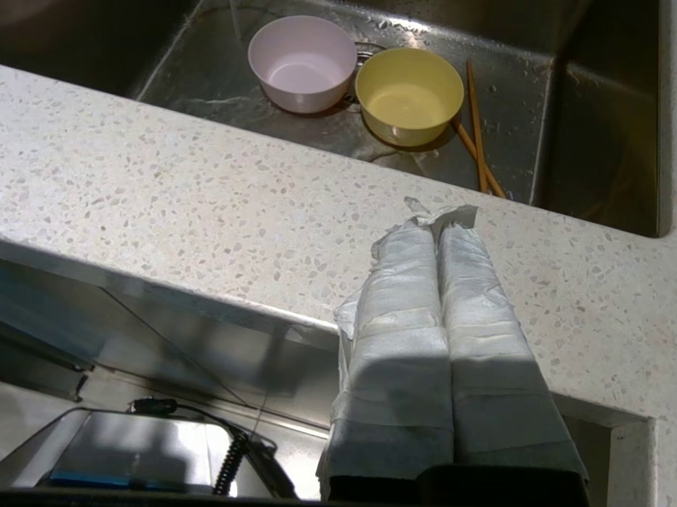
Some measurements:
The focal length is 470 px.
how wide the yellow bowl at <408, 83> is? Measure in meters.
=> approximately 0.117 meters
